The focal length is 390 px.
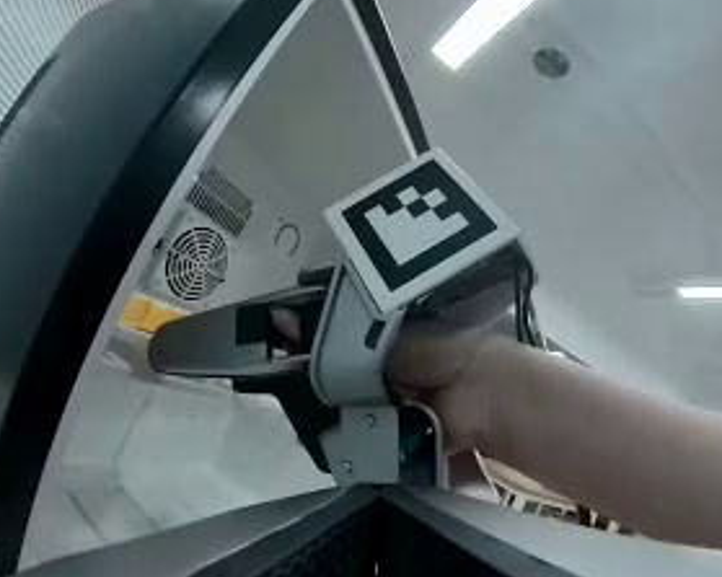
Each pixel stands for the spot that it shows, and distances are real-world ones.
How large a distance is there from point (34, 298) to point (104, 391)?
285 mm

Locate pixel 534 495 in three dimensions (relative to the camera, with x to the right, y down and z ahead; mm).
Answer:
(1123, 1347, 2235)

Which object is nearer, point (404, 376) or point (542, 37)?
point (404, 376)

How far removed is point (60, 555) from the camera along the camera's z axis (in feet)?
0.69

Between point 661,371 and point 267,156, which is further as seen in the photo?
point 661,371

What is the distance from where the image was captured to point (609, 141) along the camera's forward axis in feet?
9.40

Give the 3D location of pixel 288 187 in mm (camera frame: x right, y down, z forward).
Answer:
(-90, -126, 478)

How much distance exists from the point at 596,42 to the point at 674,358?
4.46 meters

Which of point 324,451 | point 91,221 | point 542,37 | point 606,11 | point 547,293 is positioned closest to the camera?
point 91,221

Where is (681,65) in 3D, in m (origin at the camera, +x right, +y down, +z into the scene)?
(2.209, -1.566, 2.047)

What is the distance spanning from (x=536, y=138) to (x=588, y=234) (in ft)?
4.12

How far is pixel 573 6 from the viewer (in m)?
2.10

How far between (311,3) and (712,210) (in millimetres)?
4246

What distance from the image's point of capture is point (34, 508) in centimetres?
12.1

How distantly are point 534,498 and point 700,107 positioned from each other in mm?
3066

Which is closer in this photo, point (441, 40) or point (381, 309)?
point (381, 309)

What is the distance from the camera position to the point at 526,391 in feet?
0.53

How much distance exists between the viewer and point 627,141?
279.0 cm

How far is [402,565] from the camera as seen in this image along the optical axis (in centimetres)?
8.8

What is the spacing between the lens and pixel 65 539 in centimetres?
23.1

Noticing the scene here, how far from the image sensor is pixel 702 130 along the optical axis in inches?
92.77

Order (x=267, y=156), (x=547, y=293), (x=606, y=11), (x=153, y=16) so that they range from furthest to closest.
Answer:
(x=547, y=293) > (x=606, y=11) > (x=267, y=156) > (x=153, y=16)

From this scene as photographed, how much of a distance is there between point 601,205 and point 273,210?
3.85 metres
